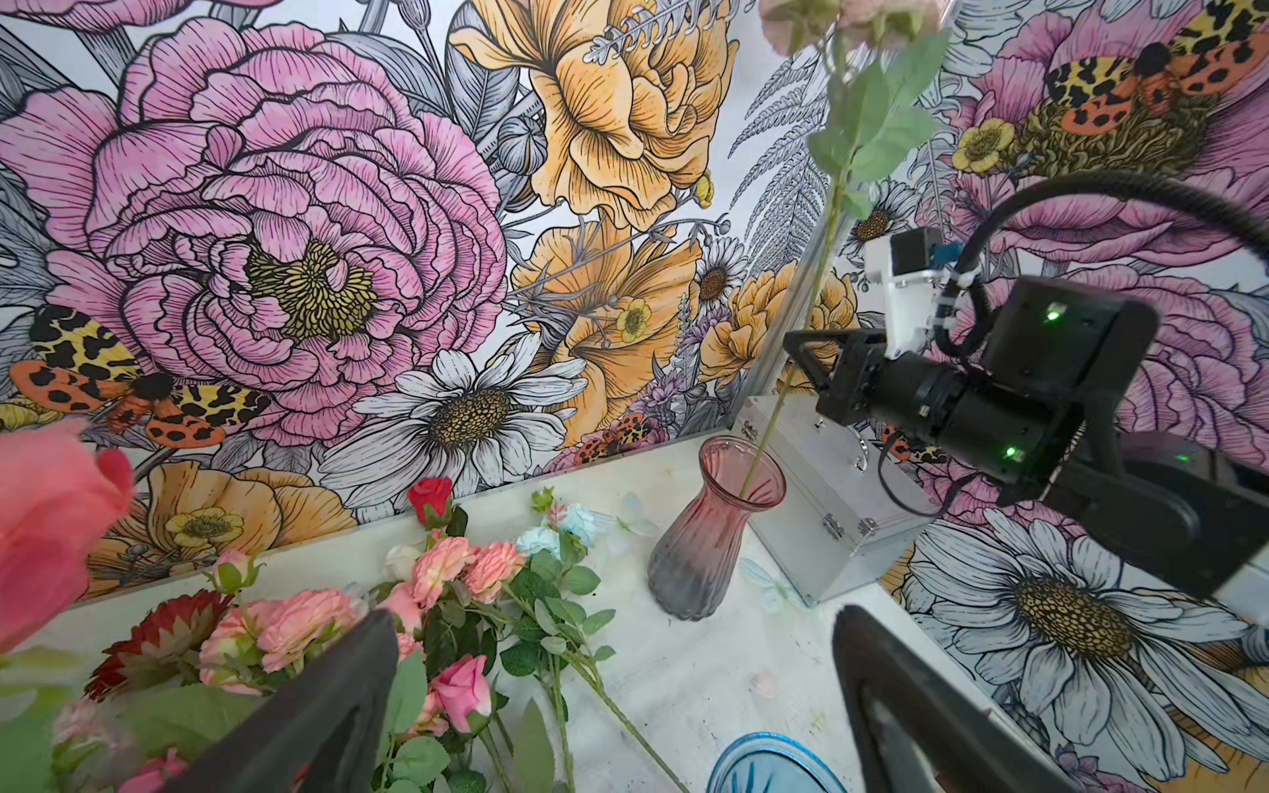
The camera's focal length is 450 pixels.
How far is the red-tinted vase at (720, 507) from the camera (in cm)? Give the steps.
Actual size ~ 22.3 cm
Endpoints: (662, 606), (756, 449)
Size in pixels = sqrt((756 - 662)**2 + (606 - 449)**2) = 183 px
Distance from the camera = focal length * actual size / size in pixels = 450 * 22.3 / 183 = 54.8 cm
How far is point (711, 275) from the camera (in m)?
0.682
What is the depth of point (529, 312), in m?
0.543
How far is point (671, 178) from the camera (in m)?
0.548
